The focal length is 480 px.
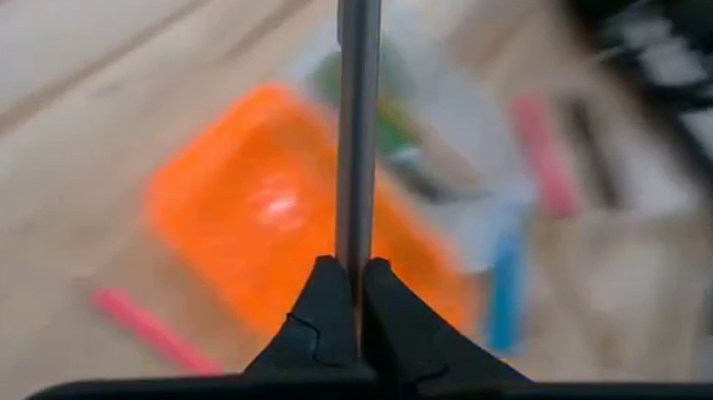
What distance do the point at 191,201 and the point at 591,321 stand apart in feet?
1.331

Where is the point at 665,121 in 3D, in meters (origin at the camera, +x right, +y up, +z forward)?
(0.423, 0.108, 0.688)

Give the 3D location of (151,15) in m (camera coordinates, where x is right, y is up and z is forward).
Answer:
(-0.139, 0.125, 0.313)

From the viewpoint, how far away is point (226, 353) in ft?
0.921

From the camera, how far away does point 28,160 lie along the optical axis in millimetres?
248

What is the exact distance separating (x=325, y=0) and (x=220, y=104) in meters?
0.148

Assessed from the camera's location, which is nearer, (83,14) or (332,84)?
(83,14)

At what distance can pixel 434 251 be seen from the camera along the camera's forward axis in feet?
1.203

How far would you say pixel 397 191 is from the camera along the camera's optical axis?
37.8 cm

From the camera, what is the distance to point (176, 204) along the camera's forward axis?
26.6 cm

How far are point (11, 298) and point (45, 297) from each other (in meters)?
0.015

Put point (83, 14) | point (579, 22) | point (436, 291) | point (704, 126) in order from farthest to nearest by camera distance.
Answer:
point (704, 126)
point (579, 22)
point (436, 291)
point (83, 14)

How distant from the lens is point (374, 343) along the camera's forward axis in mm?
80

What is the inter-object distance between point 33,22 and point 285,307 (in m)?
0.229

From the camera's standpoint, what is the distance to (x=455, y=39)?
0.492m

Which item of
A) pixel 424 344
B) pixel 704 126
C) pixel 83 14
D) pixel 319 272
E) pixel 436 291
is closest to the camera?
pixel 424 344

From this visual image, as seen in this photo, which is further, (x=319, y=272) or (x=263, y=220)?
(x=263, y=220)

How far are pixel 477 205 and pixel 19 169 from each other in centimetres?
34.8

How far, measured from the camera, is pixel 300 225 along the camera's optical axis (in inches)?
12.79

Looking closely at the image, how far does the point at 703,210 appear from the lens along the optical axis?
27.41 inches

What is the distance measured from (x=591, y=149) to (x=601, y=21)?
0.195 meters

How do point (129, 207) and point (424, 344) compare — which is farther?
point (129, 207)

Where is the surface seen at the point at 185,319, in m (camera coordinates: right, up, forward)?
(-0.101, -0.070, 0.273)
